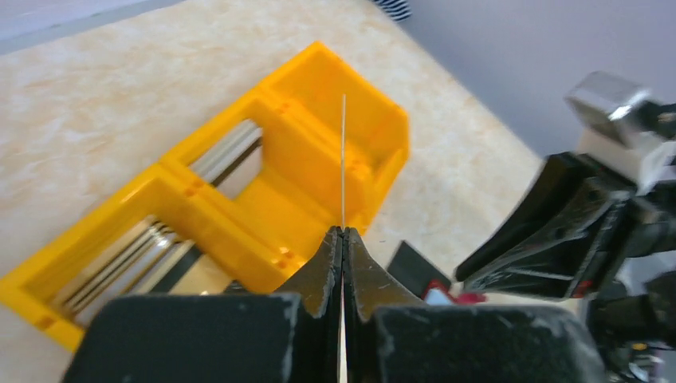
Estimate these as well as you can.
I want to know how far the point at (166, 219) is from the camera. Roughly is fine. 28 cm or so.
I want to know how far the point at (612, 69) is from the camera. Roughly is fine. 58 cm or so.
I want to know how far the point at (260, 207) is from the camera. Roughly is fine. 36 cm or so.
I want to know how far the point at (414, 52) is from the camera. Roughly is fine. 63 cm or so.
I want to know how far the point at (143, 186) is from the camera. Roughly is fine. 24 cm or so.
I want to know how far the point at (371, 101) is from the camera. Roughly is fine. 41 cm or so.
